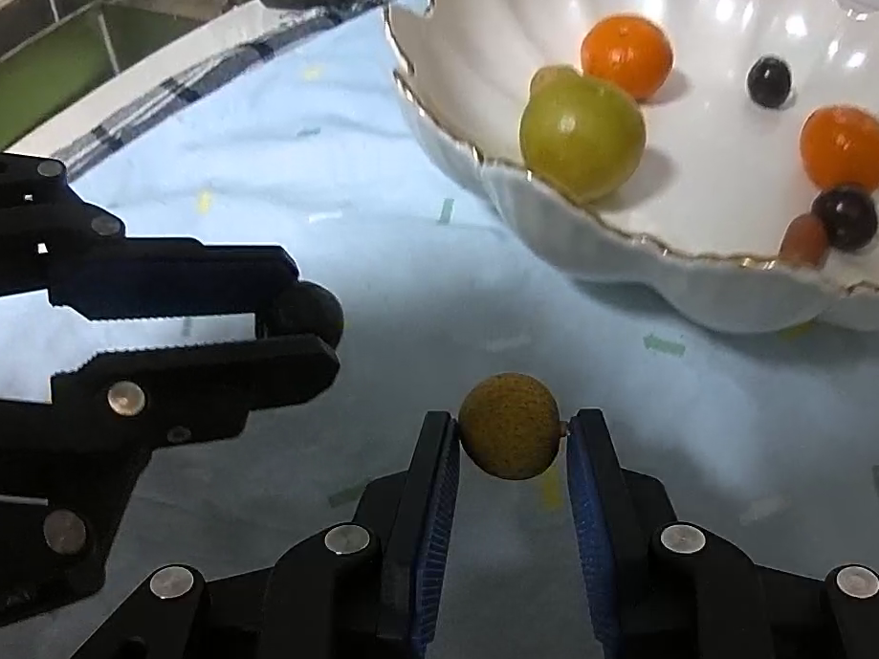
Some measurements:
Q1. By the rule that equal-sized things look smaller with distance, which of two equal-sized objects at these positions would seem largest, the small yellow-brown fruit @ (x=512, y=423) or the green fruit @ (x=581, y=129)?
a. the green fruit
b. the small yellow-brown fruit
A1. b. the small yellow-brown fruit

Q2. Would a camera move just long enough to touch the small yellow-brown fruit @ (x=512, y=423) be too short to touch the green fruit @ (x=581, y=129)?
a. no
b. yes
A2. b. yes

